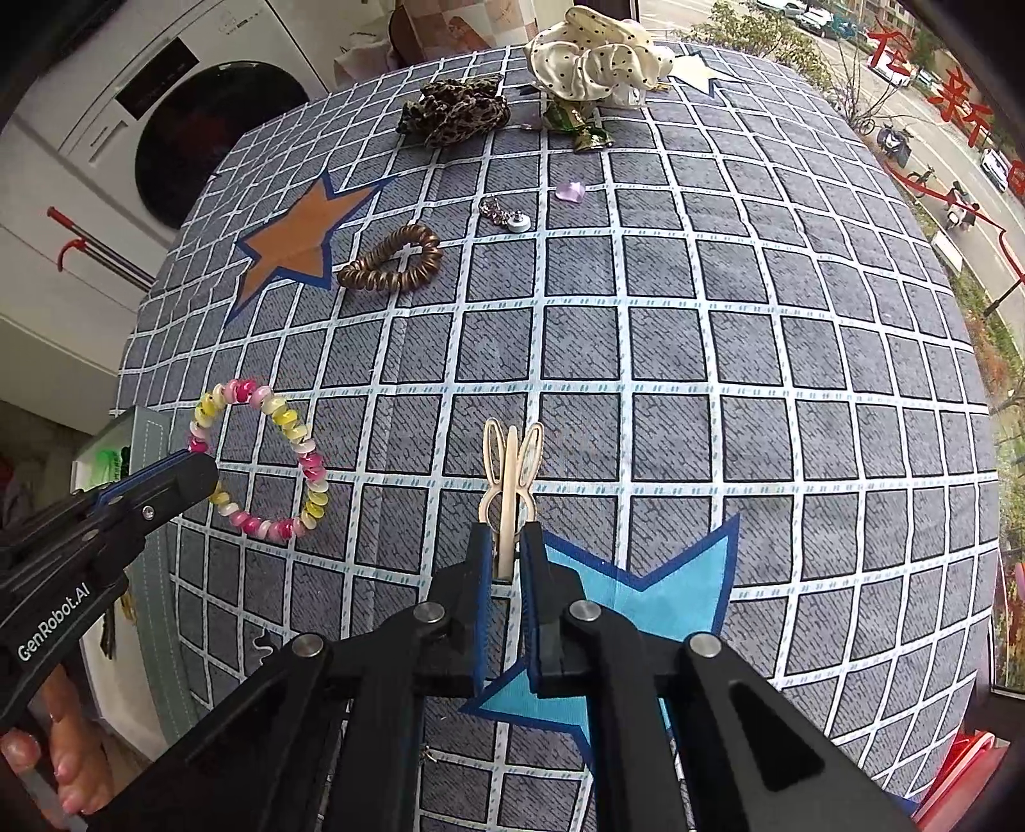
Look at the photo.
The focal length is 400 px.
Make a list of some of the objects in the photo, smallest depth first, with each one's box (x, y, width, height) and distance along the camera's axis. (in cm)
- brown spiral hair tie: [338, 223, 104, 68]; 18.6 cm
- silver bead charm: [479, 197, 53, 36]; 19.1 cm
- pink plastic gem: [555, 181, 30, 23]; 19.4 cm

